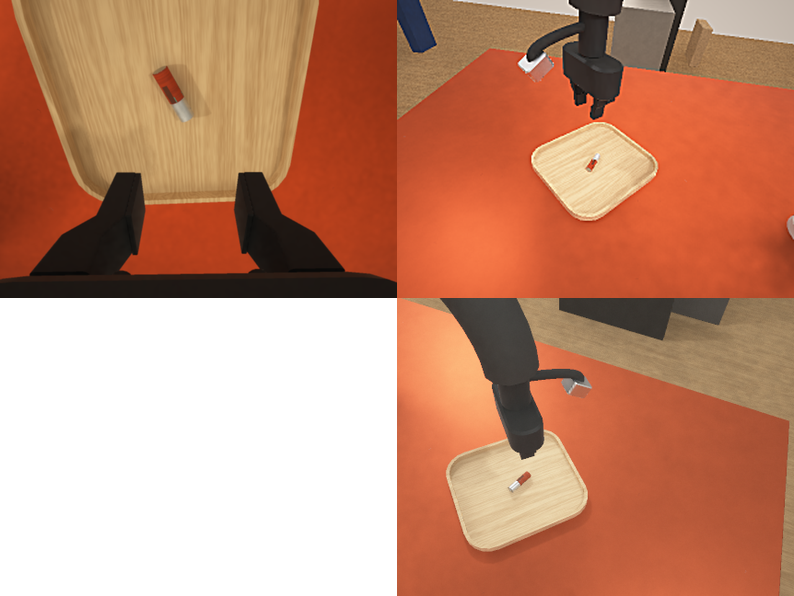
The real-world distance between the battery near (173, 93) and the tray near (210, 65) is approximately 1.6 inches.
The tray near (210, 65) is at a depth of 9.5 inches.
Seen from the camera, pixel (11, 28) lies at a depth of 8.9 inches.
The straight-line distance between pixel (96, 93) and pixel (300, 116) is 7.6 inches.
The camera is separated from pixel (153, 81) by 9.8 inches.
